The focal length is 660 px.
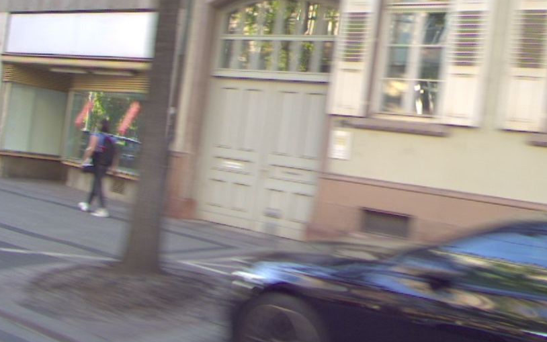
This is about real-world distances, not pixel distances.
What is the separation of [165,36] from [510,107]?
4670mm

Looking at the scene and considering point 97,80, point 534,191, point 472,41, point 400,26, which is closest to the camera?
point 534,191

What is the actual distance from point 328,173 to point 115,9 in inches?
248

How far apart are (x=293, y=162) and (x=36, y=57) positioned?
7420mm

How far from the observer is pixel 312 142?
1125 cm

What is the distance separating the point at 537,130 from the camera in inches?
331

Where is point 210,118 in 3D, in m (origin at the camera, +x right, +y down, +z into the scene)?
(-1.14, -0.95, 12.73)

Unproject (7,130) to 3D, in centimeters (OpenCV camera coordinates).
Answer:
(-630, -93, 1693)

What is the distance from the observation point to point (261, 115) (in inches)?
472

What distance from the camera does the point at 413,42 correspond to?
994cm

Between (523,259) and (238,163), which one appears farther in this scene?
(238,163)

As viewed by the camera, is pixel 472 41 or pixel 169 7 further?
pixel 472 41

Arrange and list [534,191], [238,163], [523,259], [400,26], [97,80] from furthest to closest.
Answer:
[97,80], [238,163], [400,26], [534,191], [523,259]

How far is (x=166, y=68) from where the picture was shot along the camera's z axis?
22.1ft

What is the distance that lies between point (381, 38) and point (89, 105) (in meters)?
7.69

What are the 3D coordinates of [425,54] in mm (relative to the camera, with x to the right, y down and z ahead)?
(2361, -1743, 10085)

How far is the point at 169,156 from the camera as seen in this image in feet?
22.6

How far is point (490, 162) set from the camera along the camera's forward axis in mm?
8840

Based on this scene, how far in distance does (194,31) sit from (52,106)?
6.78 m

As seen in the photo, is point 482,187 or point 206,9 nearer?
point 482,187

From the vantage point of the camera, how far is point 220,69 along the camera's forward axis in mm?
12710

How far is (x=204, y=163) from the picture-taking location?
12742mm

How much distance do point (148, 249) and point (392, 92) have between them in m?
5.47
